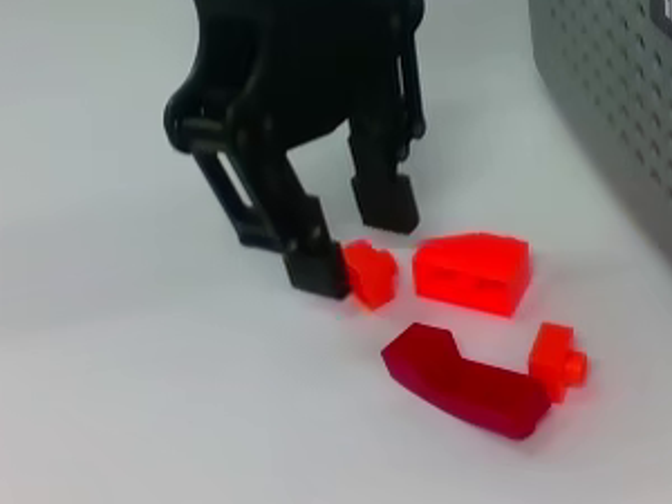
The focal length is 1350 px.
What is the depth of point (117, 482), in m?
0.379
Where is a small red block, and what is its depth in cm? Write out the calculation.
Location: (372, 269)
Edge pixels: (365, 242), (381, 305)
Size in the image = sqrt((381 - 365)**2 + (305 - 242)**2) = 65 px
True size ~ 2.0 cm
Distance = focal length * true size / size in the image = 1350 * 2.0 / 65 = 41.5 cm
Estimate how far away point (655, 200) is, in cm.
39.2
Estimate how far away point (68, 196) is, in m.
0.490
